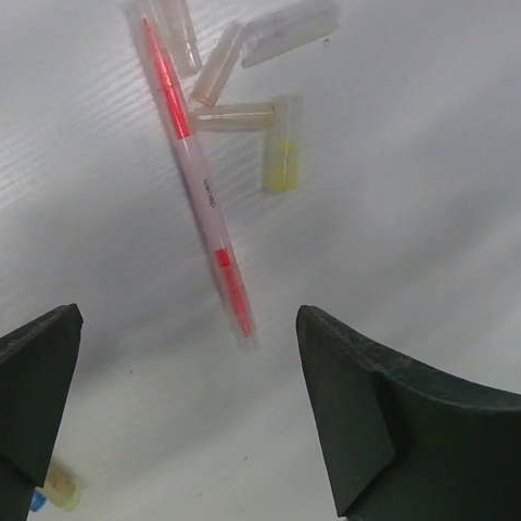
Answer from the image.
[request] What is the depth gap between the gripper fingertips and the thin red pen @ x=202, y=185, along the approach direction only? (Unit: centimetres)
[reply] Approximately 6.0 centimetres
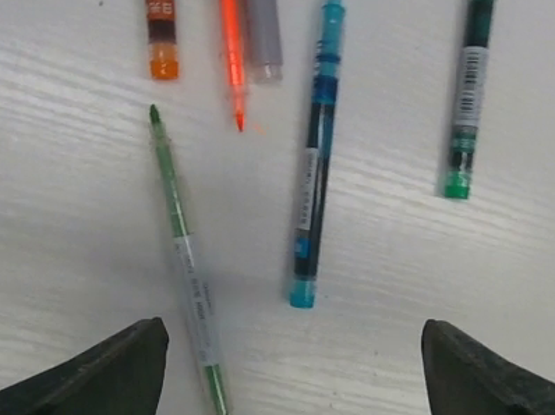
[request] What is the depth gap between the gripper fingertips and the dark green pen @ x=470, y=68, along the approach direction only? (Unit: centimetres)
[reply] Approximately 11.1 centimetres
